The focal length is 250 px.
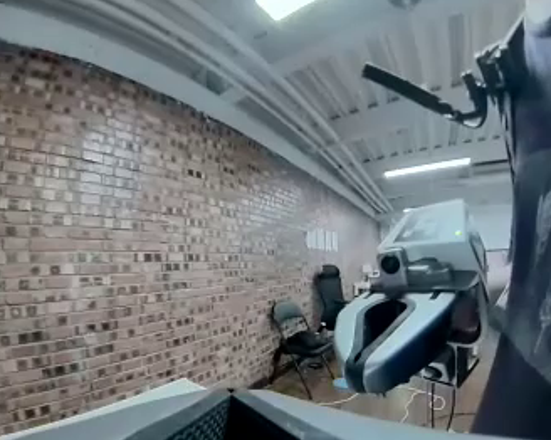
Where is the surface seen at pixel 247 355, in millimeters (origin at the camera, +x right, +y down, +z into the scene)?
(-184, 1031, 1749)

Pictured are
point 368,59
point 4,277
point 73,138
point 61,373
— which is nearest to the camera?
point 4,277

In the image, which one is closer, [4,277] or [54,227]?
[4,277]

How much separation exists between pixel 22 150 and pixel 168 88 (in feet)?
3.268

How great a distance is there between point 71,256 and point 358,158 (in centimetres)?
399.7

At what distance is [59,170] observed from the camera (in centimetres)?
89.3

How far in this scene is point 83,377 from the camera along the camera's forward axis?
780mm

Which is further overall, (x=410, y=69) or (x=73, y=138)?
(x=410, y=69)

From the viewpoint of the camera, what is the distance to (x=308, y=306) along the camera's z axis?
105.71 inches

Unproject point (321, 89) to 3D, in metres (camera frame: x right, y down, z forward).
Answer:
(0.474, -1.271, 2.453)

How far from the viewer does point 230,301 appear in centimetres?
169.9

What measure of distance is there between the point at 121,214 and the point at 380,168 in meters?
3.867

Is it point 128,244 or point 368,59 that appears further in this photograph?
point 368,59

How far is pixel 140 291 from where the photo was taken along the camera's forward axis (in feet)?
3.727

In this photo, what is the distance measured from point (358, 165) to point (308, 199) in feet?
2.944

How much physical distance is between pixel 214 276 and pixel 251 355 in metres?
0.746

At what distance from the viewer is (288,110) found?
7.032 feet

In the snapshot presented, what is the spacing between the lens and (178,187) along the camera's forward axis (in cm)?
147.8

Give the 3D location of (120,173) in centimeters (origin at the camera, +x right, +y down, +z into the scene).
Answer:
(-78.6, -26.8, 116.0)

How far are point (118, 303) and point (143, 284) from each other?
0.171 meters

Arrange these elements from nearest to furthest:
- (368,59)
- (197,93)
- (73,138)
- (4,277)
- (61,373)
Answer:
(4,277) < (61,373) < (73,138) < (197,93) < (368,59)

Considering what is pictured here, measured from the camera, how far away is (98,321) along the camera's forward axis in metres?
0.913

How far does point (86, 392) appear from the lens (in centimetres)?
76.7
